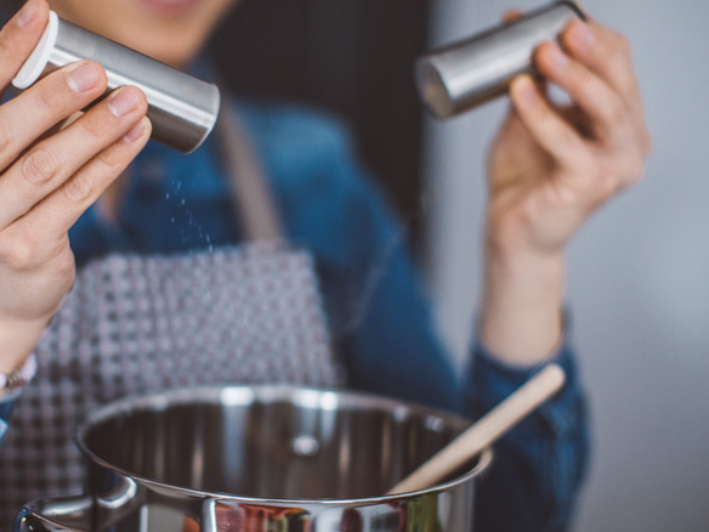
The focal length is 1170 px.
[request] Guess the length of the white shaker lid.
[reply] 0.040 m
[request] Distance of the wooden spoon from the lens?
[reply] 0.643 m
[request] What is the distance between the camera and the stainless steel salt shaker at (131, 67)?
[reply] 0.576 m
